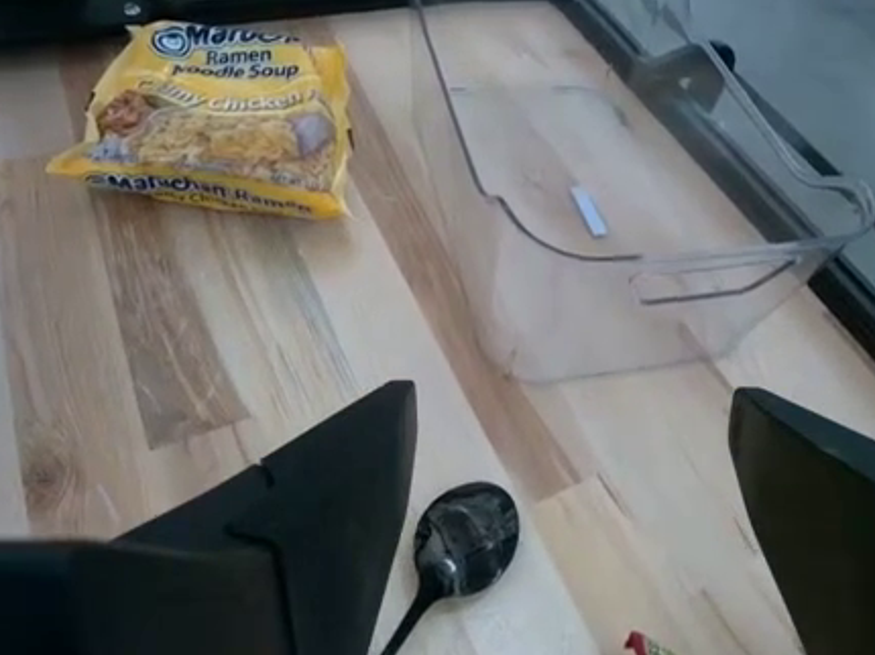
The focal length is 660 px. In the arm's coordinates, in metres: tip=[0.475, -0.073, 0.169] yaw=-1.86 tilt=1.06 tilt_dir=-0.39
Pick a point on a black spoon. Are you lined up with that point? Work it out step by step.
Black spoon: pixel (467, 531)
Going straight down, the gripper lands at: (458, 652)
Offset right in the image: about 0.000 m
Offset up in the image: about 0.042 m
Image right, in the arm's axes = (cos(yaw), sin(yaw)) = (cos(-1.86), sin(-1.86)) = (-0.285, -0.958)
Image up, in the arm's axes = (-sin(yaw), cos(yaw)) = (0.958, -0.285)
Move = offset right * image right + offset up * image up = 0.000 * (-0.285, -0.958) + 0.042 * (0.958, -0.285) = (0.040, -0.012) m
Goal = tip + move = (0.475, -0.073) + (0.040, -0.012) = (0.515, -0.085) m
Length of the move = sqrt(0.040^2 + (-0.012)^2) = 0.042 m
Lined up (within 0.02 m)? 0.042 >= 0.02, so no
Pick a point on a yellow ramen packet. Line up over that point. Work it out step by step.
Yellow ramen packet: pixel (218, 133)
Going straight down, the gripper lands at: (458, 652)
Offset right in the image: about -0.136 m
Offset up in the image: about 0.213 m
Image right, in the arm's axes = (cos(yaw), sin(yaw)) = (cos(-1.86), sin(-1.86)) = (-0.285, -0.958)
Image up, in the arm's axes = (-sin(yaw), cos(yaw)) = (0.958, -0.285)
Move = offset right * image right + offset up * image up = -0.136 * (-0.285, -0.958) + 0.213 * (0.958, -0.285) = (0.243, 0.070) m
Goal = tip + move = (0.475, -0.073) + (0.243, 0.070) = (0.718, -0.003) m
Length of the move = sqrt(0.243^2 + 0.070^2) = 0.253 m
Lined up before the move (within 0.02 m)? 0.253 >= 0.02, so no
